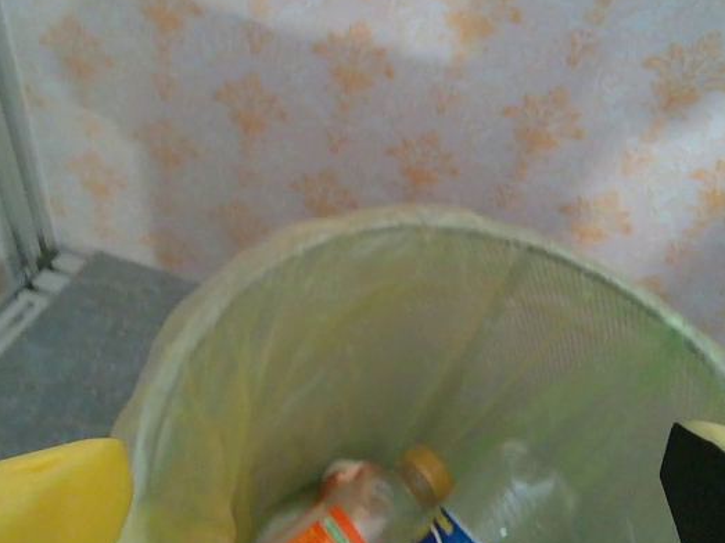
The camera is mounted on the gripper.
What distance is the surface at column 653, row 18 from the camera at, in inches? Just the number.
12.5
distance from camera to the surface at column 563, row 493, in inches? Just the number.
12.5
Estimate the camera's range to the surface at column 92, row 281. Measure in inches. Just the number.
21.7
